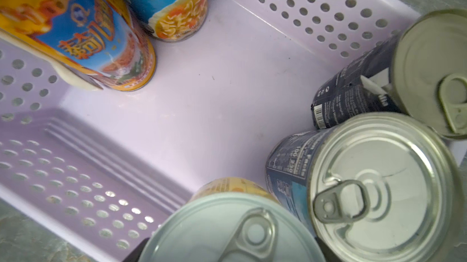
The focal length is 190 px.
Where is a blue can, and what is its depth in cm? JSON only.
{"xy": [168, 2], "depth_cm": 15.5}
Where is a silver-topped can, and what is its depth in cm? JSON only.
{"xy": [364, 178], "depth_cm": 10.5}
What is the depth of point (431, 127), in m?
0.107
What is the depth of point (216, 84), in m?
0.210
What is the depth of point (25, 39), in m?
0.107
